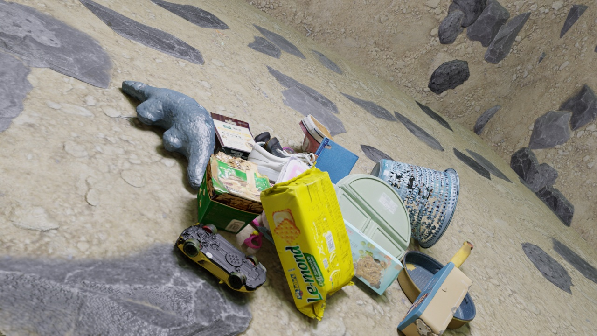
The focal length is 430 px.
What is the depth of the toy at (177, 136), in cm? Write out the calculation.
Opposite edges: (123, 81), (201, 181)
Physical size ~ 27.2 cm
Apparent size = sqrt((201 - 123)**2 + (181 - 81)**2) = 127 px
Depth = focal length * physical size / apparent size = 430 * 27.2 / 127 = 92.1 cm
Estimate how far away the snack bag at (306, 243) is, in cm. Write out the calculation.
Opposite edges: (276, 182), (321, 318)
Physical size ~ 25.2 cm
Apparent size = sqrt((321 - 276)**2 + (318 - 182)**2) = 143 px
Depth = focal length * physical size / apparent size = 430 * 25.2 / 143 = 75.8 cm
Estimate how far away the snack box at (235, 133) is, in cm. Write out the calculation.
Opposite edges: (211, 113), (246, 159)
Physical size ~ 13.8 cm
Apparent size = sqrt((246 - 211)**2 + (159 - 113)**2) = 58 px
Depth = focal length * physical size / apparent size = 430 * 13.8 / 58 = 102.3 cm
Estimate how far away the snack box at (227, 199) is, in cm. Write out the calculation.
Opposite edges: (243, 159), (220, 229)
Physical size ~ 13.3 cm
Apparent size = sqrt((243 - 220)**2 + (229 - 159)**2) = 74 px
Depth = focal length * physical size / apparent size = 430 * 13.3 / 74 = 77.3 cm
